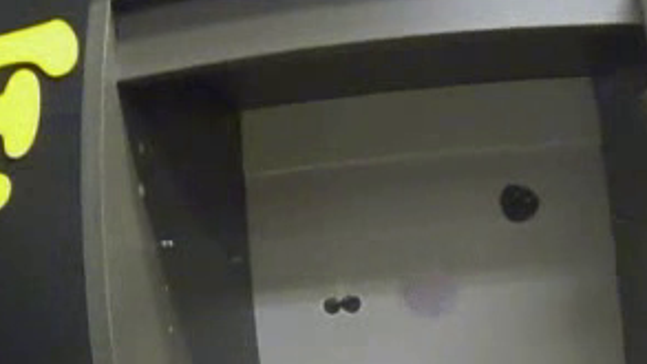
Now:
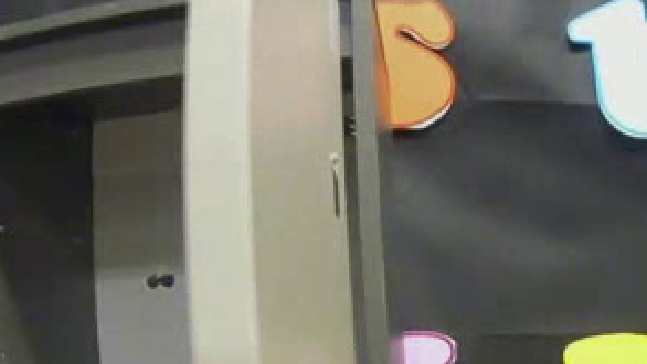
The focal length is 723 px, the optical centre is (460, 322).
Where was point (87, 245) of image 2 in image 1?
[244, 264]
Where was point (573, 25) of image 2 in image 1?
out of view
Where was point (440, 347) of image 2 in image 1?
out of view
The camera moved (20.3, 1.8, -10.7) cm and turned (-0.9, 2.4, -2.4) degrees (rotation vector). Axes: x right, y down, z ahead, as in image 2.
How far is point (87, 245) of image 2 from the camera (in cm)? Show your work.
Same point in image 1: (244, 264)
Lens distortion: too large to triangulate
Depth ≈ 74.6 cm
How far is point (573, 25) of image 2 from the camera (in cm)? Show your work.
Same point in image 1: out of view, so can't triangulate
Depth ≈ 97.3 cm
